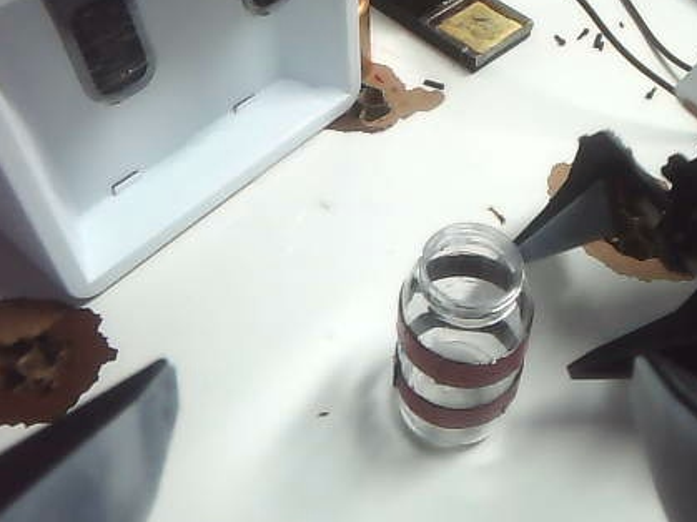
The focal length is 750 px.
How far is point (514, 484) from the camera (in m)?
0.377
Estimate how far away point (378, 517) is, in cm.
36.6
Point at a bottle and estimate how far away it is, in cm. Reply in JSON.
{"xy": [464, 315], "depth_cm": 31.2}
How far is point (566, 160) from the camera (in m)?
0.522
